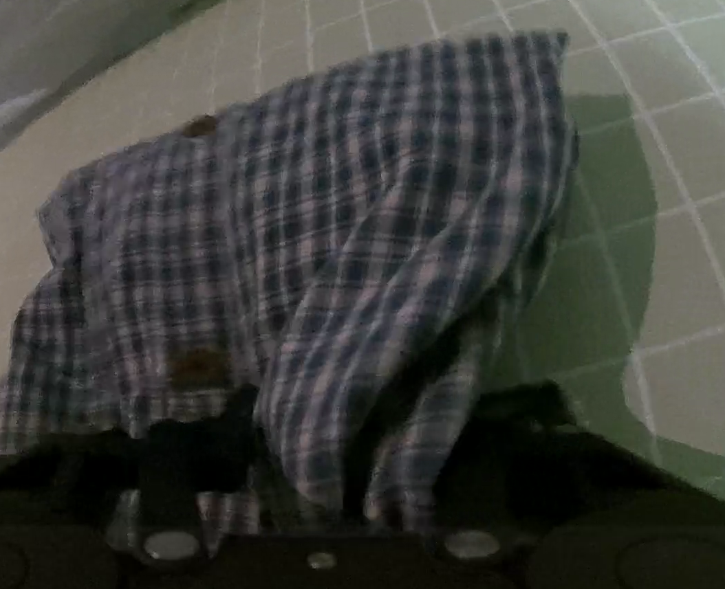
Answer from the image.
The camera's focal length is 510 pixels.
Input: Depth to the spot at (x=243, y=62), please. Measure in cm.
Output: 32.1 centimeters
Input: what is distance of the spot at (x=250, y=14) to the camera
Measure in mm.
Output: 345 millimeters
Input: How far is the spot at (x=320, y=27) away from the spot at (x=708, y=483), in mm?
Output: 318 millimeters
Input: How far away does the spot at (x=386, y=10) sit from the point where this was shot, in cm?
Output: 27.7 centimeters
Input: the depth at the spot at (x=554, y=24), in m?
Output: 0.220 meters
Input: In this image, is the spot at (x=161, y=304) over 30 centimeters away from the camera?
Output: no
